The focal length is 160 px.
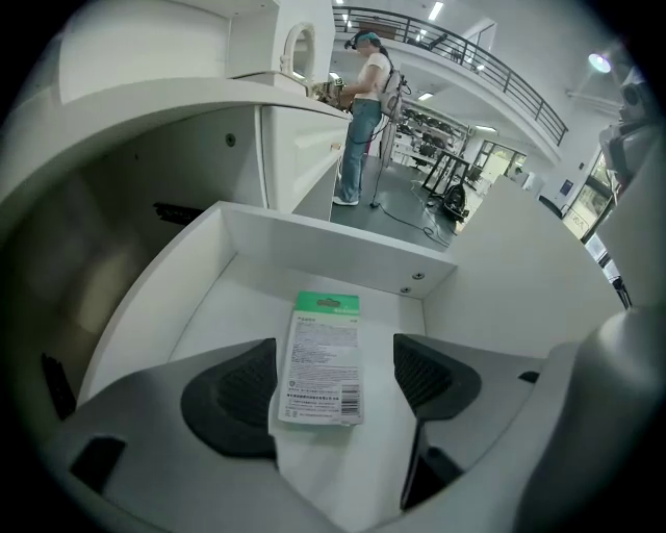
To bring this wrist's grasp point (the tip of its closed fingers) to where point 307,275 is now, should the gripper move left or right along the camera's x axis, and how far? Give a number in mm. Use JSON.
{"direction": "left", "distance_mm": 44}

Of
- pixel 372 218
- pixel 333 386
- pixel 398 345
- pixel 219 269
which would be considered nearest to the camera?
pixel 398 345

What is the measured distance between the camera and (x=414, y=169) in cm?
340.8

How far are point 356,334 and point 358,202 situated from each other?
5.425ft

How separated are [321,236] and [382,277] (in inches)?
3.58

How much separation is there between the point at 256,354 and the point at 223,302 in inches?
5.60

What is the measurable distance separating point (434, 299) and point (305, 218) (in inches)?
7.39

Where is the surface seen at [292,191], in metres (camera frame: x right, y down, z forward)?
(-0.062, -0.111, 0.221)

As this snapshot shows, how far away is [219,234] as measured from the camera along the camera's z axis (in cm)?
16.8

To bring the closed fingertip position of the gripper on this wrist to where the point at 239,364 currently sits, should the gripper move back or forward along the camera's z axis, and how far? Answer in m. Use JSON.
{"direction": "back", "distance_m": 0.058}

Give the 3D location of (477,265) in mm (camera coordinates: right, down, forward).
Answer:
(140, 2, 123)

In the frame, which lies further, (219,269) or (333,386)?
(219,269)

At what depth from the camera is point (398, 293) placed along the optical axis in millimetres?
207

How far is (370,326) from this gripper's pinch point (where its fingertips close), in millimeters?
80

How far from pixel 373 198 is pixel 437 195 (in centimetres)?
146.7

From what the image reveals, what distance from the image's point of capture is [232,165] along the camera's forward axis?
5.68 inches

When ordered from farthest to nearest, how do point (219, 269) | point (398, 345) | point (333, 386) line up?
point (219, 269)
point (333, 386)
point (398, 345)

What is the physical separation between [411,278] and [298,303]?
13.8 centimetres

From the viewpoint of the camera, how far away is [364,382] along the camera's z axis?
13.6cm

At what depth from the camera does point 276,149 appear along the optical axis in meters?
0.141

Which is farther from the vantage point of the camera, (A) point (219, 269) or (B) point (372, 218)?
(B) point (372, 218)

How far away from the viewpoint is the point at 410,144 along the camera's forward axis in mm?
3080

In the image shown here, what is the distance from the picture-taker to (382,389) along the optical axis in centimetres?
13.2

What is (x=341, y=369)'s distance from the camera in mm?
127

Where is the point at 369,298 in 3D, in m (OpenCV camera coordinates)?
(0.047, 0.045, 0.201)

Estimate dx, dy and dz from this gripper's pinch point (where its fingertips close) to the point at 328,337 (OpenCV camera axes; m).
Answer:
(-0.013, 0.019, 0.036)
